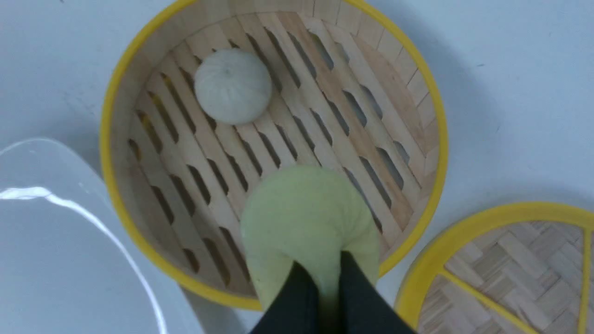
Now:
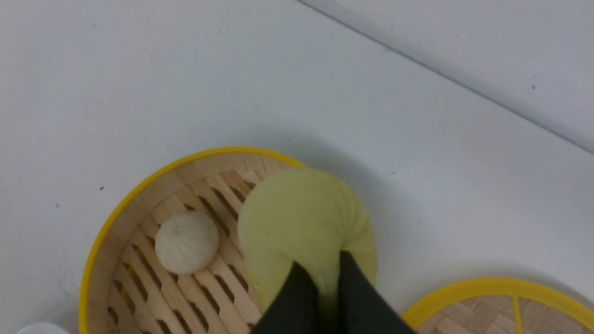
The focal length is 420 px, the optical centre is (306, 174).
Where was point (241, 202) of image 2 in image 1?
[300, 56]
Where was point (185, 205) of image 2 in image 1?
[230, 41]
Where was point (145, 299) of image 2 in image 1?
[174, 140]
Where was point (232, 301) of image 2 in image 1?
[277, 166]
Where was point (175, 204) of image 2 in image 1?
[216, 37]
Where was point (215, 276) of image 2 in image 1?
[260, 135]
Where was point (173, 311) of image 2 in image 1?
[208, 160]
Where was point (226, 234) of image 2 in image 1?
[278, 90]
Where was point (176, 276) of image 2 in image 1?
[214, 123]
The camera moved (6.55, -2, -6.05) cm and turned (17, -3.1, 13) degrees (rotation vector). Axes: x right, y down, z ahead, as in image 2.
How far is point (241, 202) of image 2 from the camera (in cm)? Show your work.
Match in image 1: (300, 56)
Lens distortion: small
With the camera's turn undone = (300, 56) rotated by (-17, 3.1, -13) degrees = (311, 184)
Disparity in x = 311 − 241 = 70 px
Pixels from centre = 311 − 306 = 5 px
Depth = (focal length × move right − pixels from centre × move ahead) / disparity = (420 × 6.55 − 5 × (-6.05)) / 70 = (2751 − (-30.25)) / 70 = 2781.25 / 70 = 39.7 cm
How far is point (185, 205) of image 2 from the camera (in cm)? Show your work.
Match in image 1: (230, 41)
Lens distortion: small
With the camera's turn undone = (230, 41) rotated by (-17, 3.1, -13) degrees = (243, 186)
Disparity in x = 243 − 185 = 58 px
Pixels from centre = 243 − 306 = -63 px
Depth = (focal length × move right − pixels from centre × move ahead) / disparity = (420 × 6.55 − (-63) × (-6.05)) / 58 = (2751 − 381.15) / 58 = 2369.85 / 58 = 40.9 cm
